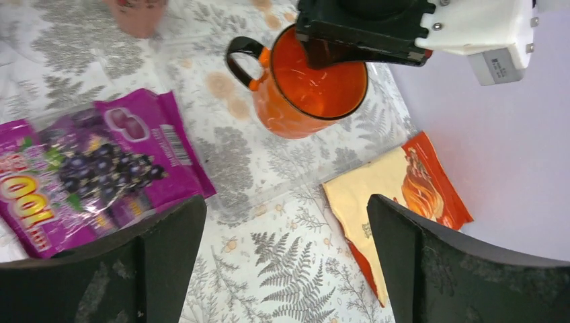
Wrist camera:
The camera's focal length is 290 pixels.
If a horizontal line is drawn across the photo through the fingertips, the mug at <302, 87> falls above it.
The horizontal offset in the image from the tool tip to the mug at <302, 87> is 1.6cm right.
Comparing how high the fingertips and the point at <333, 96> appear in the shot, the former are lower.
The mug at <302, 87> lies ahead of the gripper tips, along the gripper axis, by 16.9cm.
